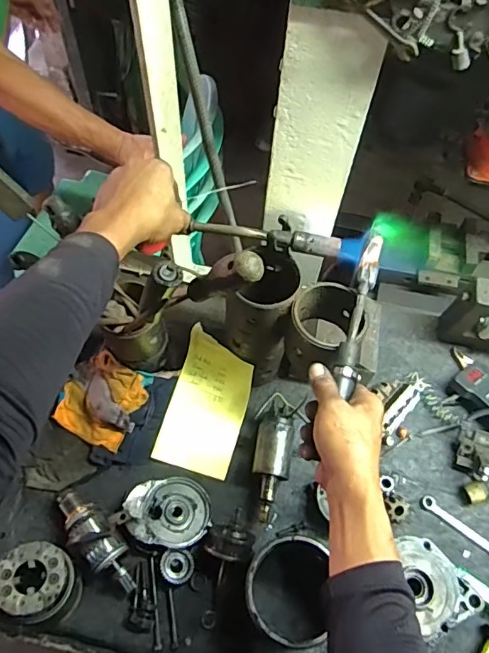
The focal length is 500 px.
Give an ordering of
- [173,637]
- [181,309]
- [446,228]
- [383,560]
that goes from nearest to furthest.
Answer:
[383,560] < [173,637] < [181,309] < [446,228]

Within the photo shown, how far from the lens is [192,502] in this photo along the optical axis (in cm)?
68.0

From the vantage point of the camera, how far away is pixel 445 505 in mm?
706

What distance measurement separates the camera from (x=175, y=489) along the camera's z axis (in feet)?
2.24

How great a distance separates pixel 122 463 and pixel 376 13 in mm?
650

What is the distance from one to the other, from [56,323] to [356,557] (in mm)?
303

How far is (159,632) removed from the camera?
61.7 centimetres

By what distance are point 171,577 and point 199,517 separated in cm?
7.9

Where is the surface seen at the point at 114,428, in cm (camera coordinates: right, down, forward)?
(-18.3, 14.3, 70.6)

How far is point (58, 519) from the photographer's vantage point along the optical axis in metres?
0.68

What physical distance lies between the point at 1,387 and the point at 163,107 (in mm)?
356

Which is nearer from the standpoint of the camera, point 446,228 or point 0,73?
point 0,73

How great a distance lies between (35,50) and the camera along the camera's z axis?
2.00m

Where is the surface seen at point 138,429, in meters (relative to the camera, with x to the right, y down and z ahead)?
(-0.152, 0.148, 0.720)

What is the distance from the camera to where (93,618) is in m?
0.62

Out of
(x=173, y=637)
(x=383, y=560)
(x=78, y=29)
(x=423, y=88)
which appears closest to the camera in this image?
(x=383, y=560)

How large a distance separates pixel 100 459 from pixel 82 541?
11.7cm

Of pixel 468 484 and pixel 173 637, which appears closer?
pixel 173 637

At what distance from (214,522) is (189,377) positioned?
8.09 inches

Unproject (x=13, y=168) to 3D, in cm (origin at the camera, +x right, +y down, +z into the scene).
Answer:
(-59.7, -40.9, 129.8)

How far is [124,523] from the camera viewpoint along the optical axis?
631 millimetres

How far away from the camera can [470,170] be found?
2.860 ft

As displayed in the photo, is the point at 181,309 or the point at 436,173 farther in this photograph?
the point at 436,173
